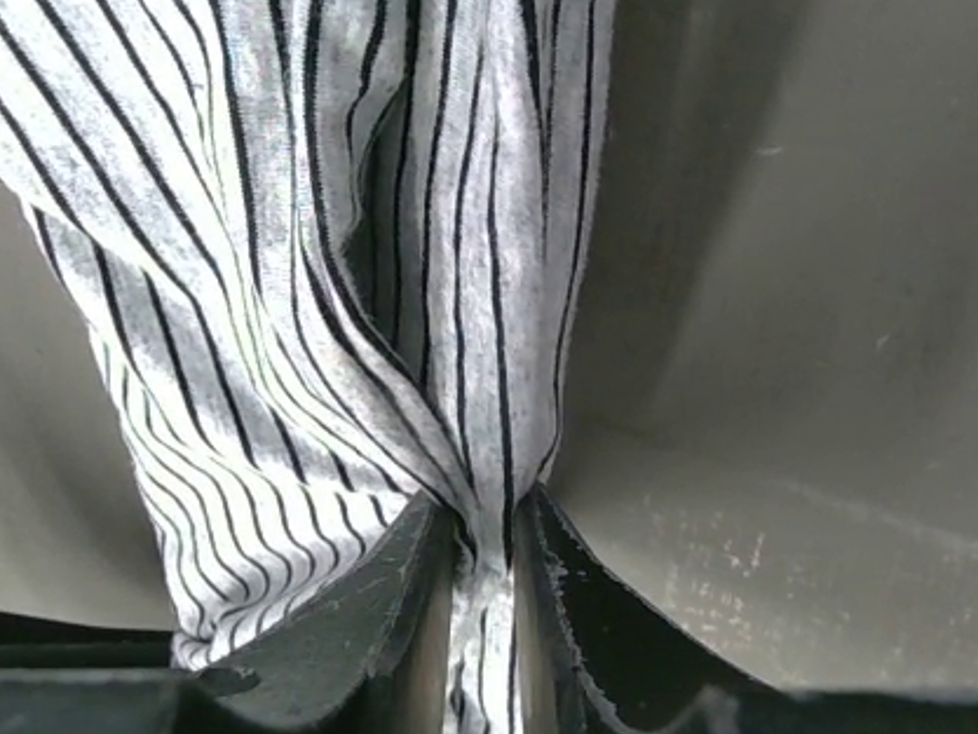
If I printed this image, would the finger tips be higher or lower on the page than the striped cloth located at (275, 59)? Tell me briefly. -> The finger tips are lower in the image.
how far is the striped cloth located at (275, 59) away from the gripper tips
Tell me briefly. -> About 7.4cm straight-line.
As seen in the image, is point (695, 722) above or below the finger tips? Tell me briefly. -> Point (695, 722) appears below the finger tips in the image.
